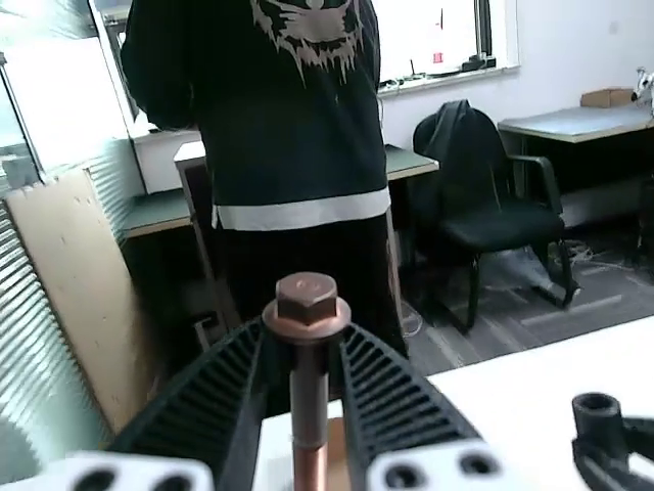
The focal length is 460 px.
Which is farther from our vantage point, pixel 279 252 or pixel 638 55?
pixel 638 55

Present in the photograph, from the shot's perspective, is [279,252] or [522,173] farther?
[522,173]

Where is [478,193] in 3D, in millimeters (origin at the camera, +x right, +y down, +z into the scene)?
(711, -239, 2179)

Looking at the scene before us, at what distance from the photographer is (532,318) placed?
2044mm

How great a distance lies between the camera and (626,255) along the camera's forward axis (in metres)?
2.465

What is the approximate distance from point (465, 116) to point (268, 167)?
152.9 centimetres

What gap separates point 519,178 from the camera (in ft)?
7.594

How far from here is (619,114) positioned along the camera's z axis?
2.139 metres

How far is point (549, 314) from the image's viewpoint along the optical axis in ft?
6.758

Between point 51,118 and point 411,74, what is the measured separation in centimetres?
168.0

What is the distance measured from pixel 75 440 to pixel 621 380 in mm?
1057

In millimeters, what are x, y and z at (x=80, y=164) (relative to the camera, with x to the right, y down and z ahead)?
(-741, -240, 1383)

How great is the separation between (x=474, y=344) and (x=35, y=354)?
62.00 inches

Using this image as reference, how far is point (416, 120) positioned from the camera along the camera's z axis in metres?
2.293

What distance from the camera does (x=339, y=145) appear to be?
0.924 meters

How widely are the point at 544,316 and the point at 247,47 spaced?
1.774 m

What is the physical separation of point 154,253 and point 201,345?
48.5 cm

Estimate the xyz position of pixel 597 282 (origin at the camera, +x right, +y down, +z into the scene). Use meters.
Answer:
(1.310, 0.186, 2.254)

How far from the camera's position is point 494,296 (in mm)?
2272

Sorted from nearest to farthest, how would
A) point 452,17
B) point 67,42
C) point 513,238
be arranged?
point 67,42 → point 513,238 → point 452,17

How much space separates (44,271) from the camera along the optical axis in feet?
3.374

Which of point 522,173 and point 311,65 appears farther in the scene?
point 522,173

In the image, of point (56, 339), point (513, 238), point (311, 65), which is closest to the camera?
point (311, 65)
